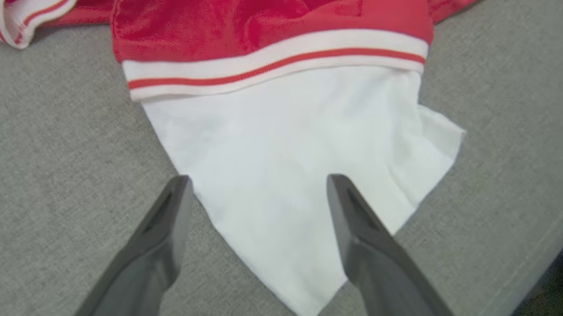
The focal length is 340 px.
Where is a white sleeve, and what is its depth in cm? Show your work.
Pixel: (268, 131)
Edge pixels: (212, 223), (403, 70)
Span in pixels = √((403 − 212)² + (223 − 70)²) = 245 px
Physical span ≈ 11.9 cm
Distance = focal length × physical span / span in pixels = 340 × 11.9 / 245 = 16.5 cm
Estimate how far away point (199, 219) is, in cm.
15.5
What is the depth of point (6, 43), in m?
0.184
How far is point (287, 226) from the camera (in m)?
0.152
